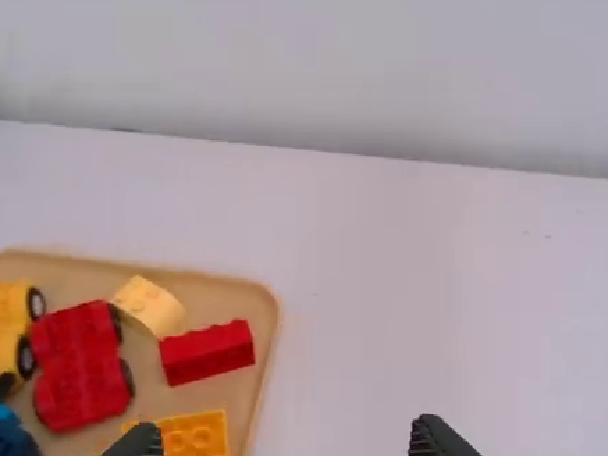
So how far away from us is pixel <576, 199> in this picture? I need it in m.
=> 0.515 m
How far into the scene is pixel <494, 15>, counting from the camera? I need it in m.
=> 0.471 m
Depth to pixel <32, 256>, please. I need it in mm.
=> 458 mm
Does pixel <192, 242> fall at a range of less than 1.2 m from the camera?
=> yes
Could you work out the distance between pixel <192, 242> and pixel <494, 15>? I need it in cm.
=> 32.2 cm
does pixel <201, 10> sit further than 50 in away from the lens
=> no
